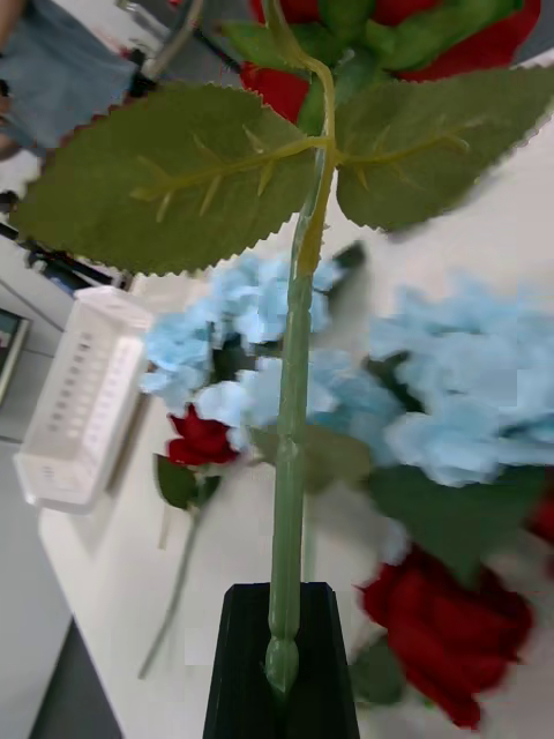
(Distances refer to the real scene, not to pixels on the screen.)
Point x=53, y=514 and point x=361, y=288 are 88.5 centimetres apart.
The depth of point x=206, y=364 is 49.0 centimetres.
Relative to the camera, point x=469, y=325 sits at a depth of 24.3 centimetres.
